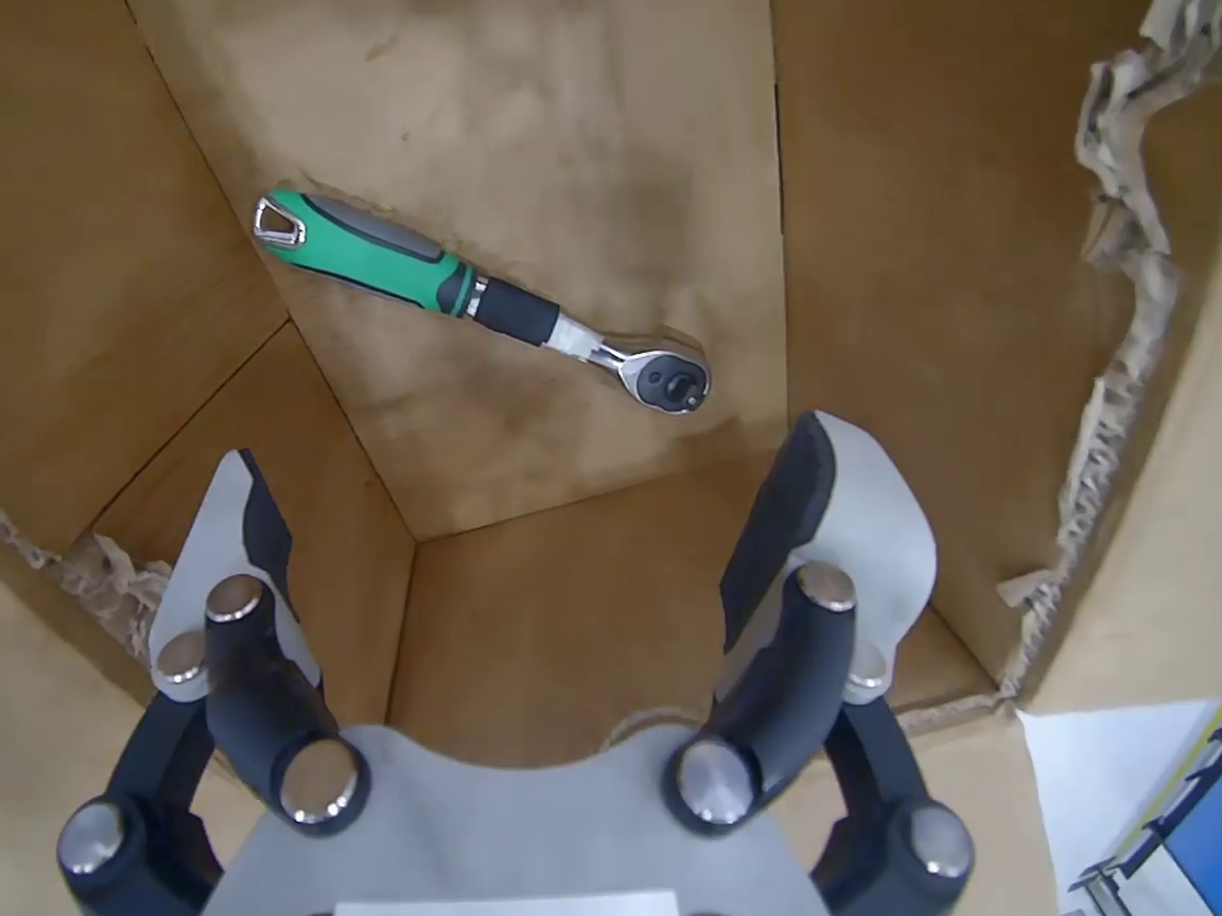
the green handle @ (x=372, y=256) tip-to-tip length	3 in.
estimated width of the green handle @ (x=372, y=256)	1 in.
